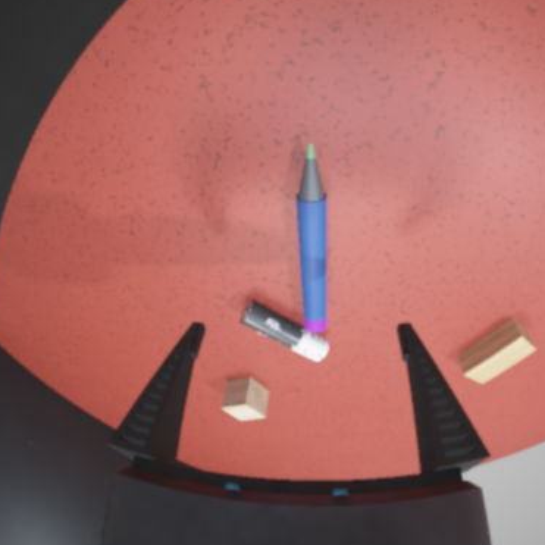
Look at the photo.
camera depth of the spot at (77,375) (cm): 37.5
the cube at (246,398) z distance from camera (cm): 25.9
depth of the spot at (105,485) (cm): 44.7
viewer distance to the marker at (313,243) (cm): 15.2
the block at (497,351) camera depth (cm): 18.3
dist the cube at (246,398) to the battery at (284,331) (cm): 10.1
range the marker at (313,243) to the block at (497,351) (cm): 17.4
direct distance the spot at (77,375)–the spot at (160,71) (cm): 43.0
